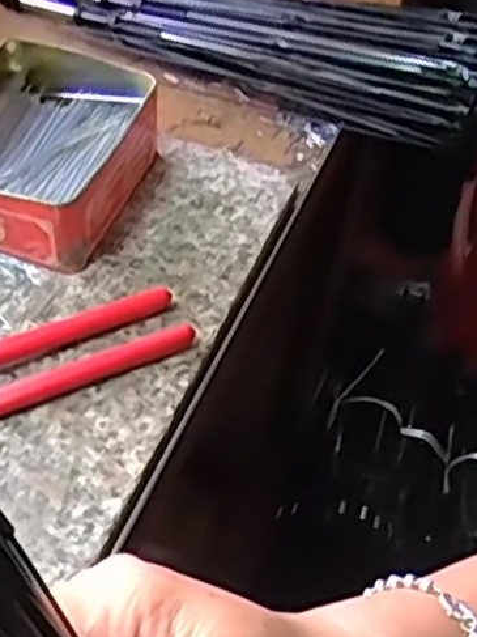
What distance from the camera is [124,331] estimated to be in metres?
0.433

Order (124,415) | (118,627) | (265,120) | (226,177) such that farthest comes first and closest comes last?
(265,120), (226,177), (124,415), (118,627)

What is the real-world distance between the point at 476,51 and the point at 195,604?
440 mm

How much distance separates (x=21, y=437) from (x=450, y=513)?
0.755 meters

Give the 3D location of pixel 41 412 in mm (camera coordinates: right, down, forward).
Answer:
(-93, 44, 398)

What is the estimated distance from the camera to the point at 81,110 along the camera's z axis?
50.4 cm

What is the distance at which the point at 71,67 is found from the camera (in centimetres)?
50.6

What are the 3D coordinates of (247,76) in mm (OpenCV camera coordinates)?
(5, -156, 578)

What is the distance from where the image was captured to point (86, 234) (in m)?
0.451

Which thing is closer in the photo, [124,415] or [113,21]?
[124,415]

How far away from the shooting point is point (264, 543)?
103.3cm

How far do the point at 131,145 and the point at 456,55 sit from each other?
210mm

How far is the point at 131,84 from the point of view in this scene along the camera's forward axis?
49.0 cm

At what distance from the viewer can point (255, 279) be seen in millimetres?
476

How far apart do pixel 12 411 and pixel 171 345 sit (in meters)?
0.084

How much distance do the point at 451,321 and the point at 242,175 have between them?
42.98 inches

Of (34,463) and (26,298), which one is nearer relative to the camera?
(34,463)

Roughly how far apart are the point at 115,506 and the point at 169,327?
0.330ft

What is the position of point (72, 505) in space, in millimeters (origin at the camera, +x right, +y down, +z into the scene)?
(-73, 82, 369)

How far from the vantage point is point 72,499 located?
370 millimetres

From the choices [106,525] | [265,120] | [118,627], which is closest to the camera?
[118,627]

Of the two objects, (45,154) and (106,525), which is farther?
(45,154)

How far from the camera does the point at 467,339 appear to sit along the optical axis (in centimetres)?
157.1
